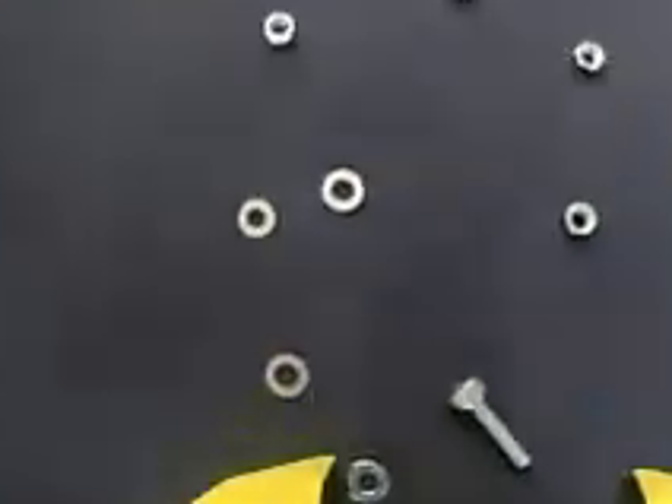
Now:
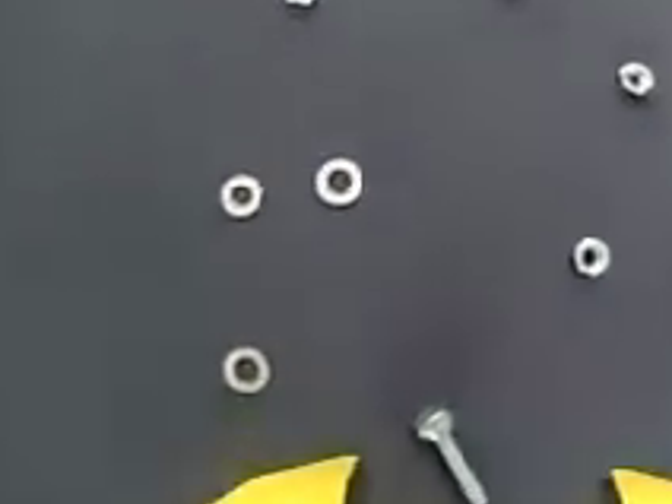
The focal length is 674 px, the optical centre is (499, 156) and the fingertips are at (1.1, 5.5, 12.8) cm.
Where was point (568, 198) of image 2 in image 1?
[549, 171]
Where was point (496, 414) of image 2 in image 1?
[520, 381]
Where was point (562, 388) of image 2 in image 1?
[575, 346]
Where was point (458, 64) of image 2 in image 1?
[429, 71]
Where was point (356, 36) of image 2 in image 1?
[334, 61]
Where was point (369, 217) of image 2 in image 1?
[375, 218]
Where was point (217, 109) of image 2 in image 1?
[219, 145]
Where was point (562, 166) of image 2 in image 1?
[538, 145]
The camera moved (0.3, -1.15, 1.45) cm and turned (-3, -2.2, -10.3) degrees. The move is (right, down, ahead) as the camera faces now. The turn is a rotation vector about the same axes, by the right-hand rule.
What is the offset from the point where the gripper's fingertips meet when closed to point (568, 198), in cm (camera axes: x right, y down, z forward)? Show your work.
In image 1: (549, 171)
Lens distortion: small
With the camera's turn undone = (549, 171) rotated by (3, 2.2, 10.3) degrees = (575, 147)
Disparity in y = 147 − 198 = -51 px
Pixels from centre = 147 − 156 = -9 px
Depth = (focal length × move down − pixels from centre × move ahead) ÷ disparity = (674 × (-1.15) − (-9) × 1.45) ÷ (-51) = (-775.1 − (-13.05)) ÷ (-51) = -762.05 ÷ (-51) = 14.9 cm
Right of the camera = (x − centre x) × depth ÷ focal length = (568 − 499) × 14.9 ÷ 674 = 1.5 cm
Down from the camera = (y − centre y) × depth ÷ focal length = (198 − 156) × 14.9 ÷ 674 = 0.9 cm
From the fingertips = (right, down, depth) − fingertips = (1.5, 0.9, 14.9) − (1.1, 5.5, 12.8) = (0.4, -4.6, 2.1) cm
Would the fingertips close on that exact spot? no
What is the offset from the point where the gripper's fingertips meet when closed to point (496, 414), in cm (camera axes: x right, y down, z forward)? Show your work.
In image 1: (520, 381)
Lens distortion: too large to triangulate
Depth ≈ 13.8 cm
Right of the camera ≈ -0.1 cm
Down from the camera ≈ 5.6 cm
From the fingertips = (right, down, depth) − fingertips = (-0.1, 5.6, 13.8) − (1.1, 5.5, 12.8) = (-1.2, 0.1, 1.0) cm
Would the fingertips close on that exact spot? maybe
